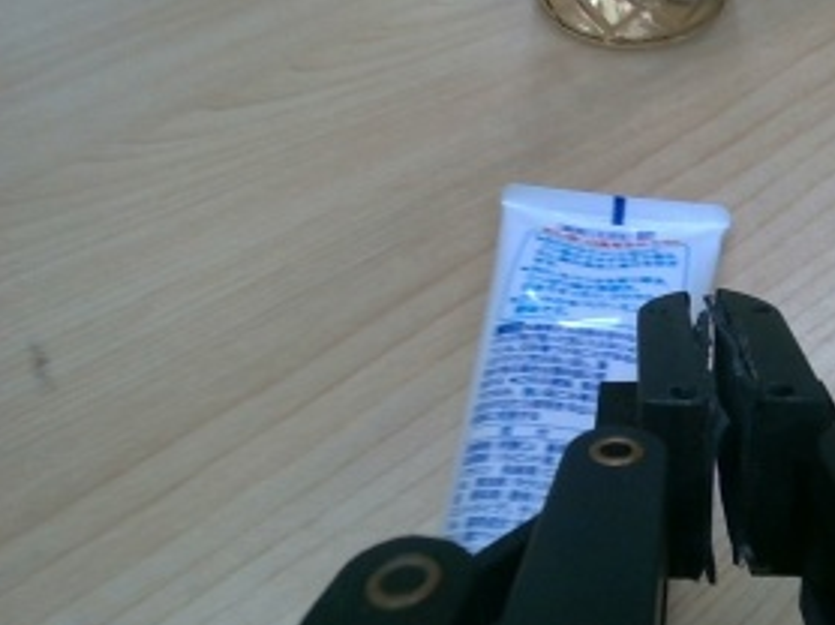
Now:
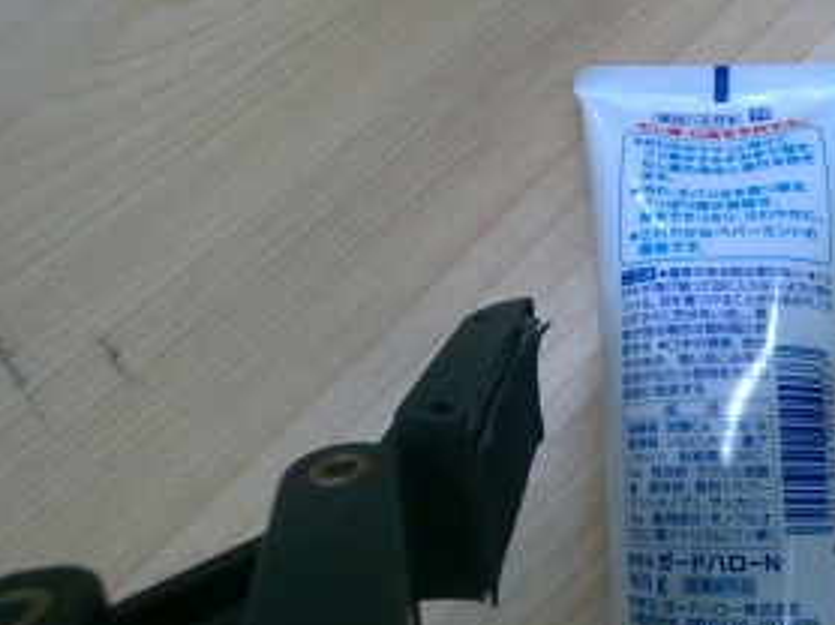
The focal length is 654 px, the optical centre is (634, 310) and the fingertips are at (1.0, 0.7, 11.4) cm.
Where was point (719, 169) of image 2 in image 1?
[600, 265]
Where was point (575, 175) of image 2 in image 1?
[489, 268]
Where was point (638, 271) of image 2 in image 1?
[509, 325]
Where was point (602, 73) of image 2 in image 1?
[524, 191]
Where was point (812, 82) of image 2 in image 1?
[691, 217]
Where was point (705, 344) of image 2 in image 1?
[549, 382]
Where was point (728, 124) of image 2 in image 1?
[618, 239]
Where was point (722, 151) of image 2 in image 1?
[606, 255]
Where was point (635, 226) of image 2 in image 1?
[516, 293]
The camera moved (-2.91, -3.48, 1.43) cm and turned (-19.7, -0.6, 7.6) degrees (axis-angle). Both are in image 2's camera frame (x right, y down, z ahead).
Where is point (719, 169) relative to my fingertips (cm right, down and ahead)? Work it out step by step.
In image 1: (600, 265)
Lens distortion: small
Without the rotation = (600, 265) rotated by (19.7, 0.6, -7.6) degrees = (582, 30)
Disparity in y = 30 − 169 = -139 px
Pixels from centre = 30 − 310 = -280 px
Depth = (focal length × move down − pixels from centre × move ahead) / disparity = (654 × (-3.48) − (-280) × 1.43) / (-139) = (-2275.92 − (-400.4)) / (-139) = -1875.52 / (-139) = 13.5 cm
Right of the camera = (x − centre x) × depth / focal length = (719 − 634) × 13.5 / 654 = 1.8 cm
Down from the camera = (y − centre y) × depth / focal length = (169 − 310) × 13.5 / 654 = -2.9 cm
From the fingertips = (right, down, depth) − fingertips = (1.8, -2.9, 13.5) − (1.0, 0.7, 11.4) = (0.8, -3.6, 2.1) cm
Between the fingers? no
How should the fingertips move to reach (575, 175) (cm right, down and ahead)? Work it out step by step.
In image 1: (489, 268)
Lens distortion: small
Without the rotation = (489, 268) rotated by (19.7, 0.6, -7.6) degrees = (464, 50)
Disparity in y = 50 − 175 = -125 px
Pixels from centre = 50 − 310 = -260 px
Depth = (focal length × move down − pixels from centre × move ahead) / disparity = (654 × (-3.48) − (-260) × 1.43) / (-125) = (-2275.92 − (-371.8)) / (-125) = -1904.12 / (-125) = 15.2 cm
Right of the camera = (x − centre x) × depth / focal length = (575 − 634) × 15.2 / 654 = -1.4 cm
Down from the camera = (y − centre y) × depth / focal length = (175 − 310) × 15.2 / 654 = -3.1 cm
From the fingertips = (right, down, depth) − fingertips = (-1.4, -3.1, 15.2) − (1.0, 0.7, 11.4) = (-2.4, -3.8, 3.8) cm
Between the fingers? no
